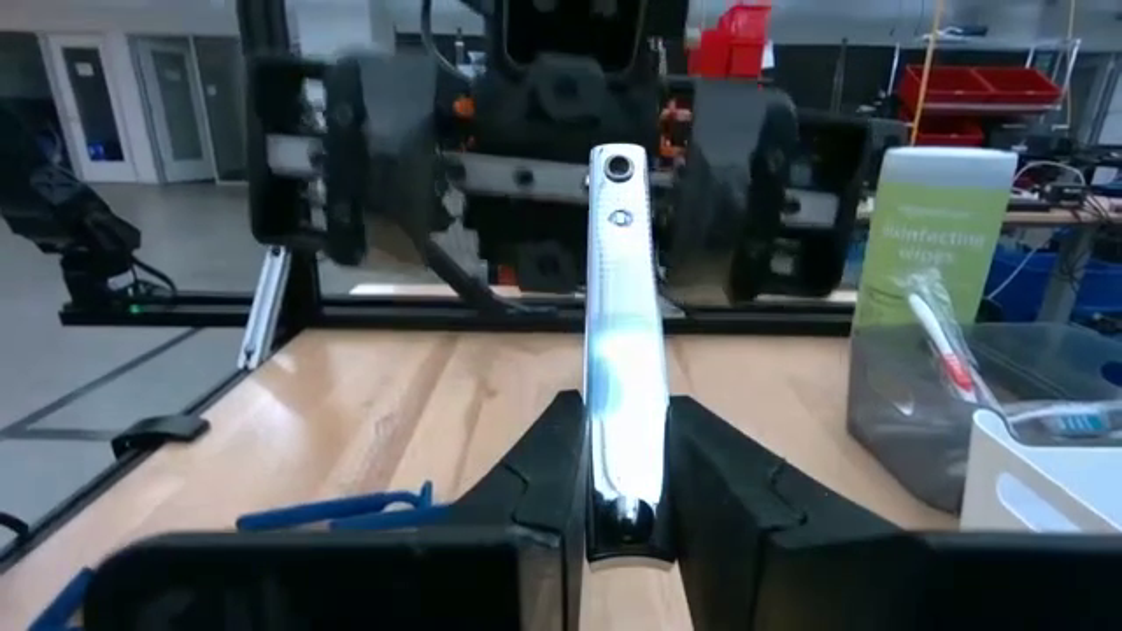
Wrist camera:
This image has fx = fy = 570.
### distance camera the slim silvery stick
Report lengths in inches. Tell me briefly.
The estimated depth of the slim silvery stick from the camera is 4 inches.

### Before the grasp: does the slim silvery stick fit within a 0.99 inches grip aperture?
yes

